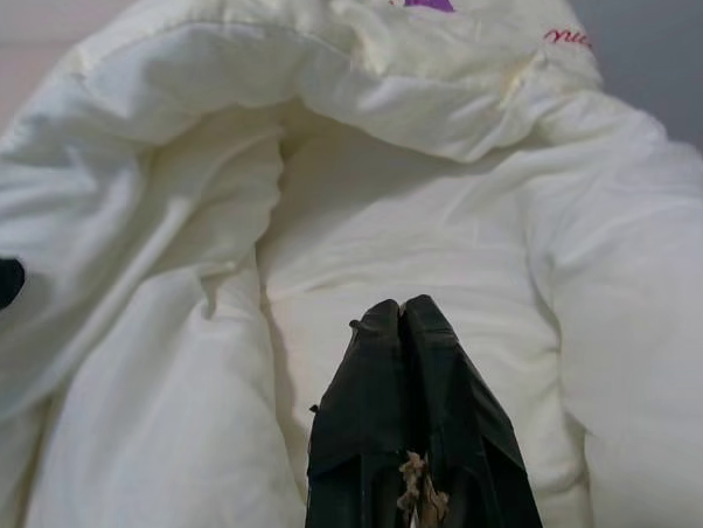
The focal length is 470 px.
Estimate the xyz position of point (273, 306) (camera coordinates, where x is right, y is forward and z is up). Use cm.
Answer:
(-3.9, 24.1, -2.2)

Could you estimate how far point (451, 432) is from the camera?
67mm

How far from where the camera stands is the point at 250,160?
279 mm

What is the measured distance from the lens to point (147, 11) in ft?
0.648

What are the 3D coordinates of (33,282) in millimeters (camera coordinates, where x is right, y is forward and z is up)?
(-127, 189, -7)

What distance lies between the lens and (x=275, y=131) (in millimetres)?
286

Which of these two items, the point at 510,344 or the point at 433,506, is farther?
the point at 510,344

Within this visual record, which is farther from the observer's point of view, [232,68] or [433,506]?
[232,68]

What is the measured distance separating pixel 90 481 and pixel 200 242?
121mm

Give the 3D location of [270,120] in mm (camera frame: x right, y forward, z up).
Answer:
(-48, 279, 84)

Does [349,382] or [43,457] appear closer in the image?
[349,382]

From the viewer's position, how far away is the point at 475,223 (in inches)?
10.20

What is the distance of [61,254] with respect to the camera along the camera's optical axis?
19.6 centimetres

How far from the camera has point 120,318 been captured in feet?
0.699

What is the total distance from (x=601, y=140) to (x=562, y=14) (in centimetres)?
42.7

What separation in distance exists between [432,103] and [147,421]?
0.661ft

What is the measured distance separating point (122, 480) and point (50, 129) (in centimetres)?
14.0

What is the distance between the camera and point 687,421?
12.6 centimetres

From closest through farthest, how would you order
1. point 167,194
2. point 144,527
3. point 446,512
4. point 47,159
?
point 446,512 → point 144,527 → point 47,159 → point 167,194

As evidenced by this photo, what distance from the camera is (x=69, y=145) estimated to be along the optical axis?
7.70 inches

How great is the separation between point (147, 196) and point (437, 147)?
0.486 feet

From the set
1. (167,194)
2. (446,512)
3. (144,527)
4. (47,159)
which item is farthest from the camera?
(167,194)

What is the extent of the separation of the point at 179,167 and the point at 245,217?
0.051 m
